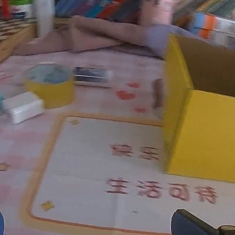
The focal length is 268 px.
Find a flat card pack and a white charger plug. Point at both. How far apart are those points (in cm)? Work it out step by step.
Flat card pack: pixel (92, 75), depth: about 47.3 cm
White charger plug: pixel (23, 107), depth: about 38.7 cm
Gap in the image plane: about 12.7 cm
Depth gap = 47.3 - 38.7 = 8.6 cm
Straight-line distance = sqrt(gap in the image plane^2 + depth gap^2) = sqrt(12.7^2 + 8.6^2) = 15.3 cm
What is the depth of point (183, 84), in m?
0.28
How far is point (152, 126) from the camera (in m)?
0.40
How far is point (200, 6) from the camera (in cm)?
64.3
